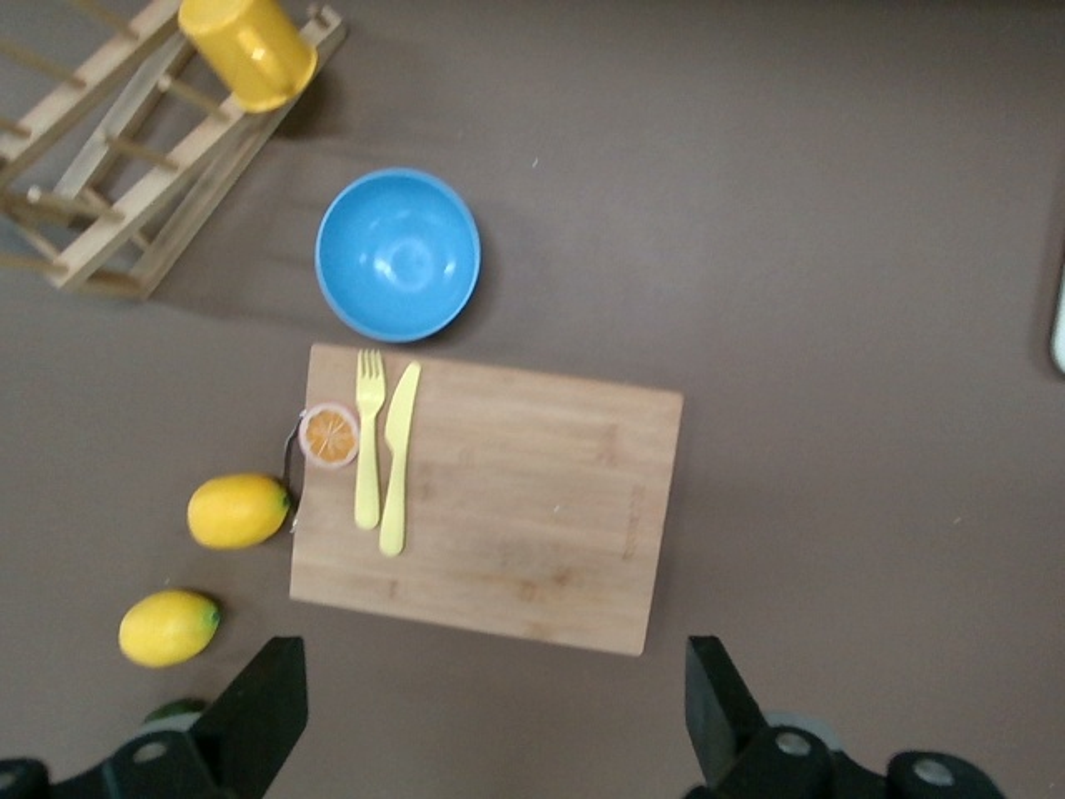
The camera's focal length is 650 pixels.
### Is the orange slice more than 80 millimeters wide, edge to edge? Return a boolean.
false

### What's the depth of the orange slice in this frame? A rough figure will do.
580 millimeters from the camera.

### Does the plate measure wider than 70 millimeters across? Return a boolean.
true

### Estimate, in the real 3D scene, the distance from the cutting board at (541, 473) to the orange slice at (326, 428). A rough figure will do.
Close to 197 millimeters.

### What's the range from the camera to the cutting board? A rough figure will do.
Close to 572 millimeters.

